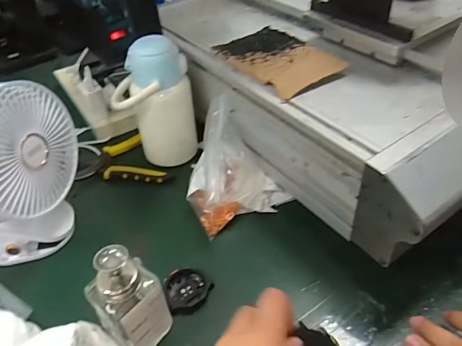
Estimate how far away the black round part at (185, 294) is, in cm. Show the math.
Edges: (163, 286), (214, 286)
Actual size ≈ 5.6 cm
Apparent size = 214 - 163 = 51 px
Focal length ≈ 390 px
Depth = focal length * actual size / apparent size = 390 * 5.6 / 51 = 42.8 cm
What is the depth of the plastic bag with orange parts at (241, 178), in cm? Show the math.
Edges: (208, 108), (277, 212)
Actual size ≈ 16.1 cm
Apparent size = sqrt((277 - 208)^2 + (212 - 108)^2) = 125 px
Depth = focal length * actual size / apparent size = 390 * 16.1 / 125 = 50.2 cm
